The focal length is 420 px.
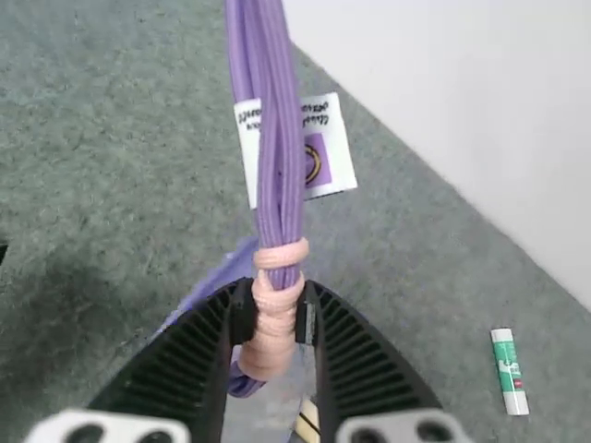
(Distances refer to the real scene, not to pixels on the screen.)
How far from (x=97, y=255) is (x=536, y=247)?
466 mm

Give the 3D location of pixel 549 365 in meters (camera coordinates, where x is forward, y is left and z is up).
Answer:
(0.450, -0.264, -0.154)

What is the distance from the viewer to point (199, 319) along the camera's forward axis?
10.7 centimetres

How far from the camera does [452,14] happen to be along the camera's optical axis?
0.383m

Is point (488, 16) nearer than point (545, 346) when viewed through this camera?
Yes

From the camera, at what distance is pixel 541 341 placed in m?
0.458

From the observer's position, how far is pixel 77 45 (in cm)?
41.5

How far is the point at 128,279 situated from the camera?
347mm

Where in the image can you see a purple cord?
(269, 138)

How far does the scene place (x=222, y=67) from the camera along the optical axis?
1.516 feet

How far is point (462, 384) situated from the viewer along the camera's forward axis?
1.338 feet

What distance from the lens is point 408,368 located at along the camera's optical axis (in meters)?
0.092

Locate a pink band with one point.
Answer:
(275,327)

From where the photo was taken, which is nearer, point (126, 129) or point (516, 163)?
point (126, 129)

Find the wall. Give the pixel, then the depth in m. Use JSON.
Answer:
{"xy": [462, 121], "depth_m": 0.446}

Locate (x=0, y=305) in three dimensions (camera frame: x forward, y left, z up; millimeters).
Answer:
(312, 228, -63)

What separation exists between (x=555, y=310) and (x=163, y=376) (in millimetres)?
511

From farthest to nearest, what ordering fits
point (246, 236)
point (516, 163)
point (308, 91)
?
point (308, 91) → point (516, 163) → point (246, 236)

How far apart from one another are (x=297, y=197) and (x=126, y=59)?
1.301 ft

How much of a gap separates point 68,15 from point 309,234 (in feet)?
1.094
